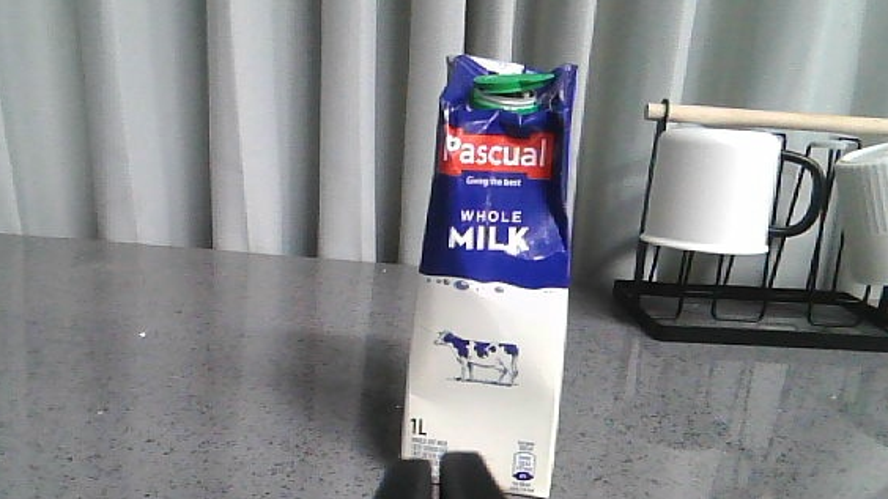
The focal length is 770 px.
- What does the plain white mug at pixel <712, 192> measure lengthwise?
- 5.0 inches
- Find the true width of the plain white mug at pixel <712, 192>.
- 3.5 inches
- What's the depth of the milk carton at pixel <485, 373> in this frame?
- 14.0 inches
- Between the plain white mug at pixel <712, 192> and the milk carton at pixel <485, 373>, what's the distance?
- 11.9 inches
